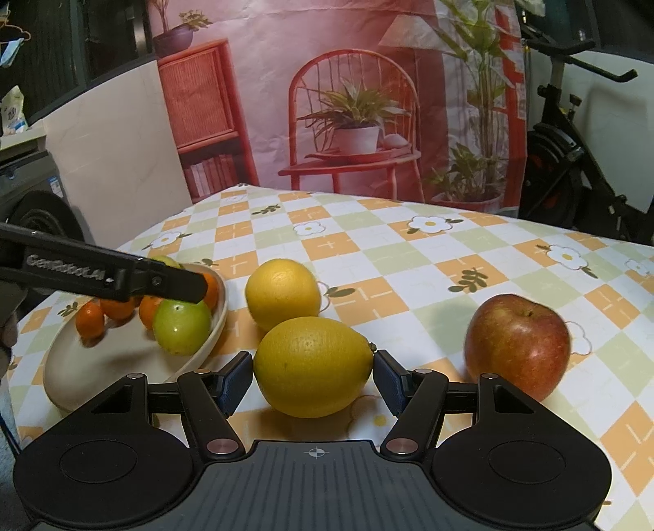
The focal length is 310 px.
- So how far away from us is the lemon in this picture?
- About 12.2 centimetres from the camera.
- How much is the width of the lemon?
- 5.1 centimetres
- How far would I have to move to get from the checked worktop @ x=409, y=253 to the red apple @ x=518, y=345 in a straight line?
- Around 19.8 centimetres, point to point.
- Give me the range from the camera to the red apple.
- About 12.0 centimetres from the camera.
